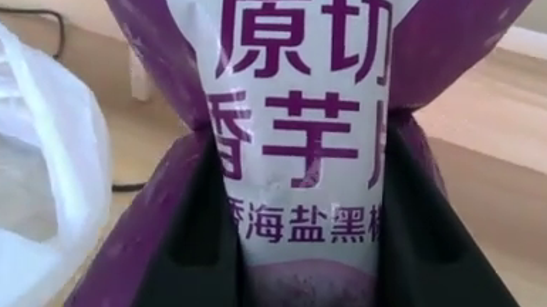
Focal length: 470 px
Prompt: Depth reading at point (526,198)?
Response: around 45.8 cm

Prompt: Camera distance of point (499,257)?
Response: around 38.9 cm

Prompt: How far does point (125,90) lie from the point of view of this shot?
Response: around 49.2 cm

